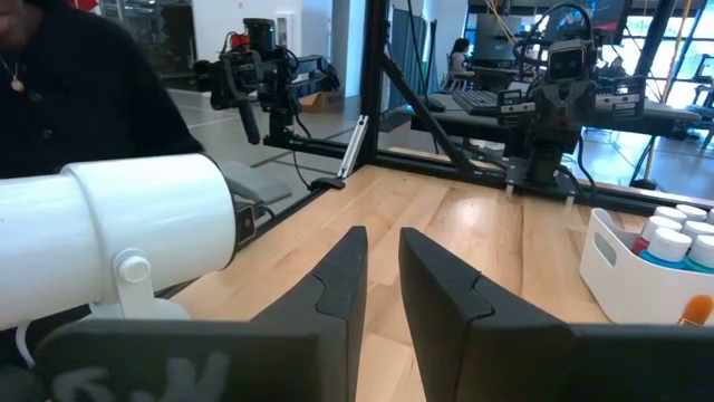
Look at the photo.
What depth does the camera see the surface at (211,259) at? approximately 30.1 cm
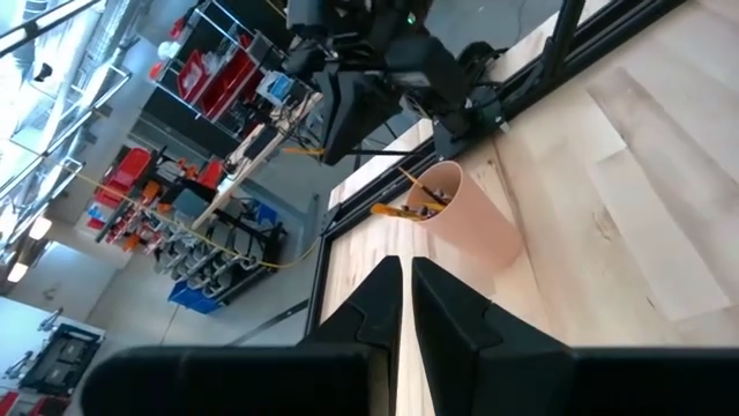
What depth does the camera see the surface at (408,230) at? approximately 61.4 cm
